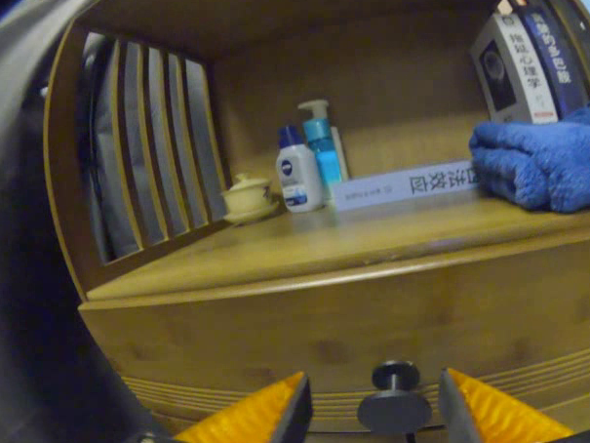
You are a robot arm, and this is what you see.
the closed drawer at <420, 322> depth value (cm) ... 15
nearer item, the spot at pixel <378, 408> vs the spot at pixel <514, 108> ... spot at pixel <378, 408>
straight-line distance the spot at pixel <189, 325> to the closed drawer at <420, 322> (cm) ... 15
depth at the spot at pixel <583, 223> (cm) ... 12
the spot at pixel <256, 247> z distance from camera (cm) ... 27
